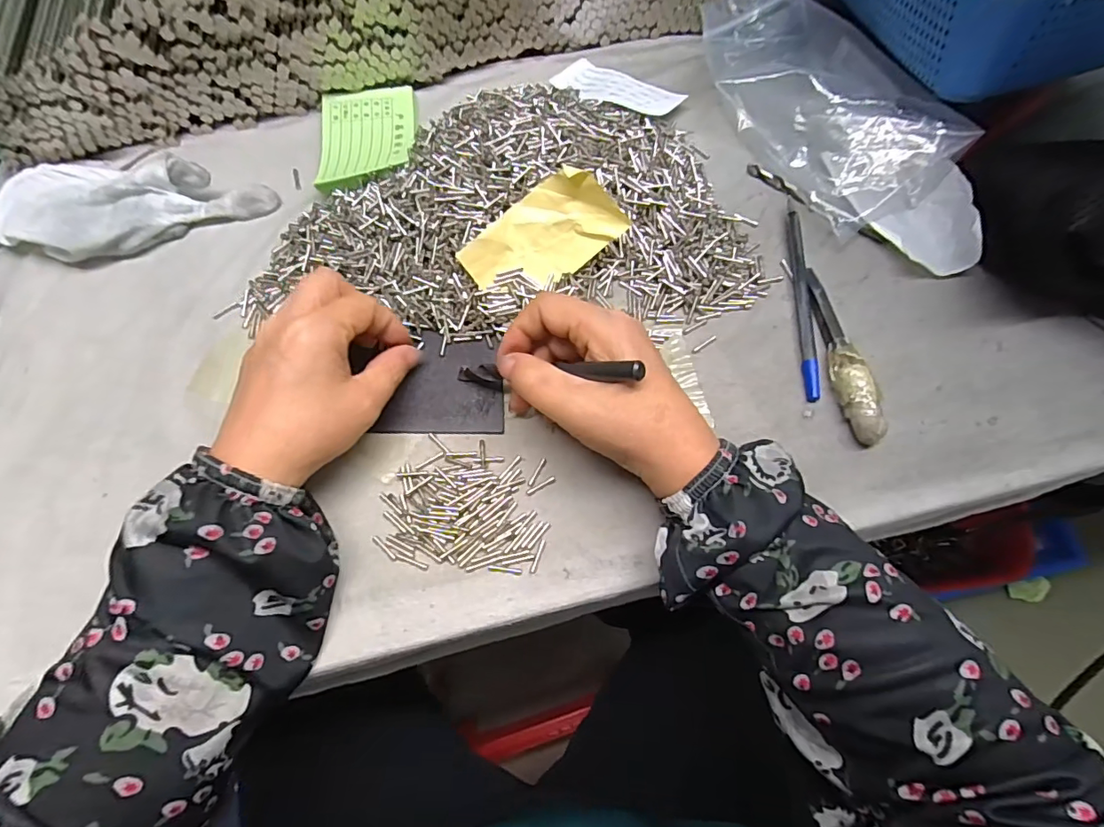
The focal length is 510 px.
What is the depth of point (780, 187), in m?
0.346
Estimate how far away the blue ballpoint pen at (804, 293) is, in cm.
31.5
